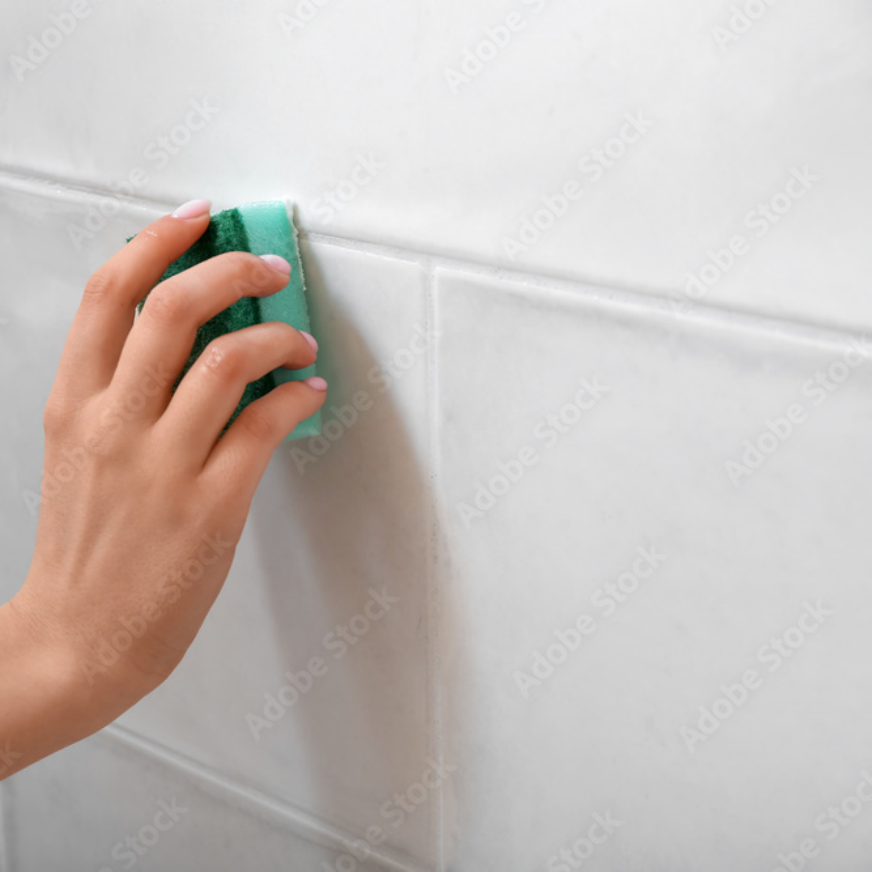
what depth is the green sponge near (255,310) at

Close to 67.9 centimeters.

